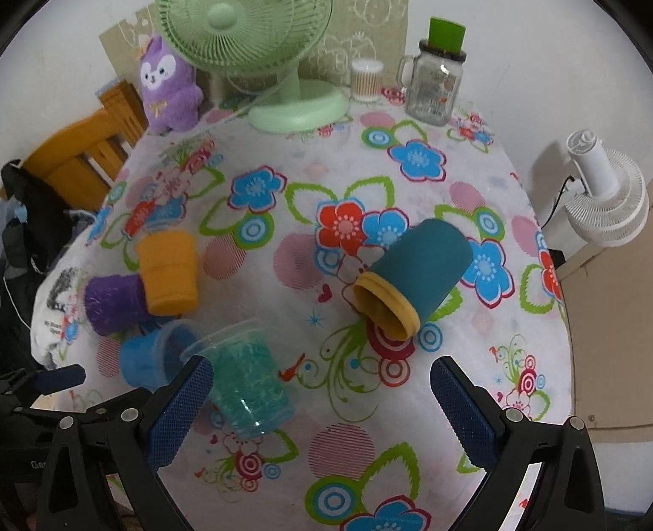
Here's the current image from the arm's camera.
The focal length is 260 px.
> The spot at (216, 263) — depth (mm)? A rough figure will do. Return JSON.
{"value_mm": 271}
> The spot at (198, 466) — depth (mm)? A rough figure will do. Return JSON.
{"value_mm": 177}
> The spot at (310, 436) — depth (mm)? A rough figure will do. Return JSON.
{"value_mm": 193}
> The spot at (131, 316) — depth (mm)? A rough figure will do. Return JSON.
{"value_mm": 209}
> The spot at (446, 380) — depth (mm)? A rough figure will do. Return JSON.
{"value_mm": 93}
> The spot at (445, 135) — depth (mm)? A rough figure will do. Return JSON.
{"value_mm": 357}
